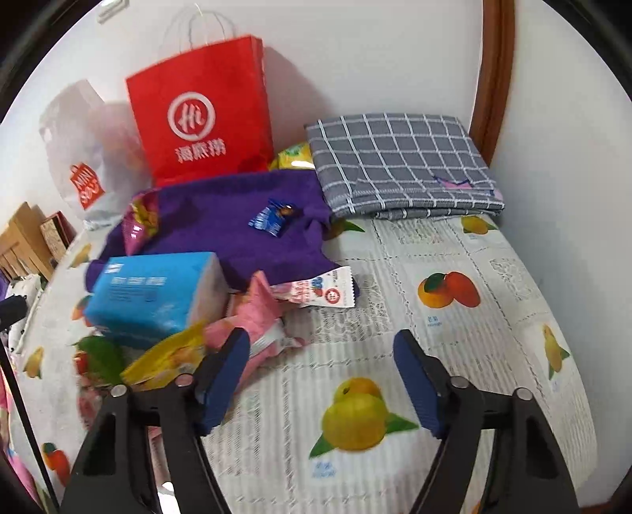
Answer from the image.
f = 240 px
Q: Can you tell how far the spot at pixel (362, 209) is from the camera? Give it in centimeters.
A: 30.9 cm
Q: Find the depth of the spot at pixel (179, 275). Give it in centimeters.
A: 19.2 cm
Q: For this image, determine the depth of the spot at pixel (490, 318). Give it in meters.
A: 0.218 m
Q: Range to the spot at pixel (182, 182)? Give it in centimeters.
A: 37.5 cm
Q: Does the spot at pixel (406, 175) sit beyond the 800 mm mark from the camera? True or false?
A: false
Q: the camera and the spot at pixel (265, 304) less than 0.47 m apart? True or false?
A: true
